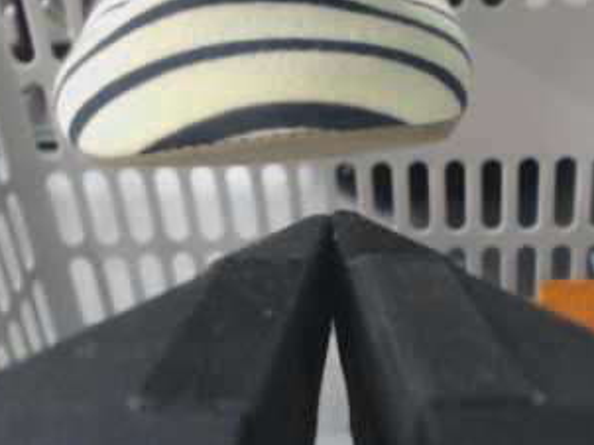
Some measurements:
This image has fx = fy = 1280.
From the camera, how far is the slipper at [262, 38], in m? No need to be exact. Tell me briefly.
From the lens, the slipper at [262, 38] is about 0.21 meters away.
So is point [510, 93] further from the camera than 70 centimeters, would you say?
nope
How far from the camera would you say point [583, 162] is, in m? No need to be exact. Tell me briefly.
The depth of point [583, 162] is 0.42 meters.
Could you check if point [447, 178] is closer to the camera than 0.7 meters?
yep
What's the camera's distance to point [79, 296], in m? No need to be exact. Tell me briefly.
The estimated depth of point [79, 296] from the camera is 0.50 meters.
